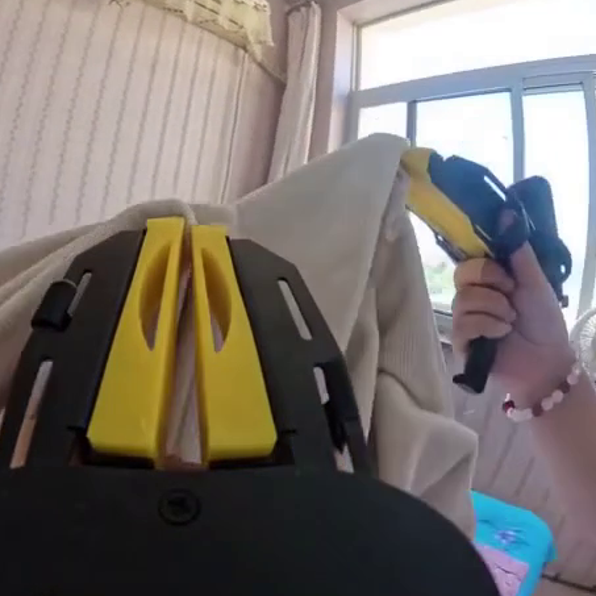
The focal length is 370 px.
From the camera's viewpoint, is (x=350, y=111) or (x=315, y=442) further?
(x=350, y=111)

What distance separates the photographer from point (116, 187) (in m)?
1.69

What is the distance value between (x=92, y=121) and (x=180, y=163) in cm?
55.2

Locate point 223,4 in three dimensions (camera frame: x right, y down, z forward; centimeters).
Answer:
(-33.6, -163.1, 162.2)

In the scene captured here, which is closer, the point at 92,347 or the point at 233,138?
the point at 92,347

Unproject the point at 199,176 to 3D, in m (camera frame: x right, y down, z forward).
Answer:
(-0.553, -0.688, 1.989)

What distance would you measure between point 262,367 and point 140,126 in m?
2.00

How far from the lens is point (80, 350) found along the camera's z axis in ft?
0.23

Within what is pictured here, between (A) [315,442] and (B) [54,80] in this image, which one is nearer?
(A) [315,442]

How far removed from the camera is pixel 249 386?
76mm

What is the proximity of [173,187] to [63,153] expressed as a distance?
63.9 centimetres

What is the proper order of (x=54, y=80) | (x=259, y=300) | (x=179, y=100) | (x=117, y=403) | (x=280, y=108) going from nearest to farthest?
(x=117, y=403), (x=259, y=300), (x=54, y=80), (x=179, y=100), (x=280, y=108)

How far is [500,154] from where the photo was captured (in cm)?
153.7

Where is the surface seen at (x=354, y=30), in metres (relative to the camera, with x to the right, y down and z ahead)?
(0.481, -1.715, 2.071)

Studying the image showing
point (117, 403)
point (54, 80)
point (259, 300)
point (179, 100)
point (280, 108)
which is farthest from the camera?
point (280, 108)

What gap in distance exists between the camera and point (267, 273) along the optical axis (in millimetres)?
101

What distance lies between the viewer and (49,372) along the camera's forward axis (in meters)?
0.06

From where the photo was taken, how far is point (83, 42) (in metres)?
1.31

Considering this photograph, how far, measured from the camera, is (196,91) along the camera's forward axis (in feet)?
5.97

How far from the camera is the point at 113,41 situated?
141.5cm

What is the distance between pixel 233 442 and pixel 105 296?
0.04 m

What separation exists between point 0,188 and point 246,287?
1860 mm

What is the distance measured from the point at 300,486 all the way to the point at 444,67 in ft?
7.41
